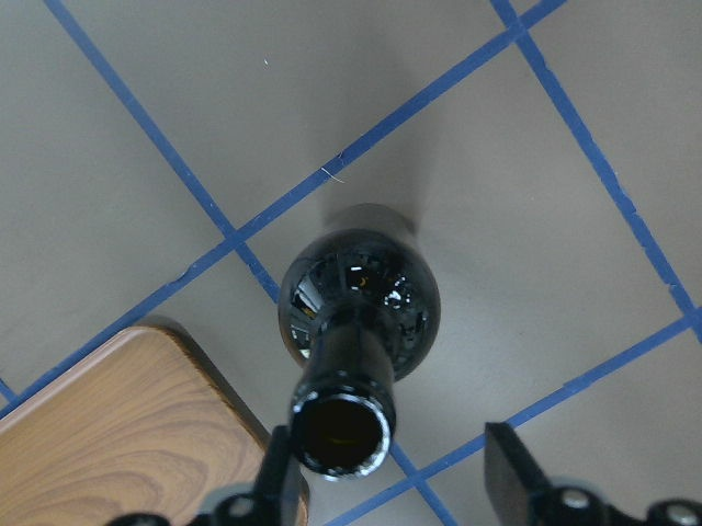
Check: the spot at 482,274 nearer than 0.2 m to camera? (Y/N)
N.
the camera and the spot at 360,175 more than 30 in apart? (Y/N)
N.
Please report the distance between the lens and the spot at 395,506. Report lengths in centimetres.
Approximately 42.1 cm.
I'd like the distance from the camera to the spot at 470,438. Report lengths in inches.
Maybe 15.8 in.
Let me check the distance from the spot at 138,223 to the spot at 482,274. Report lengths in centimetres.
approx 25.9 cm
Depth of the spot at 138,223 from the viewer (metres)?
The camera is 0.381 m from the spot at 138,223.
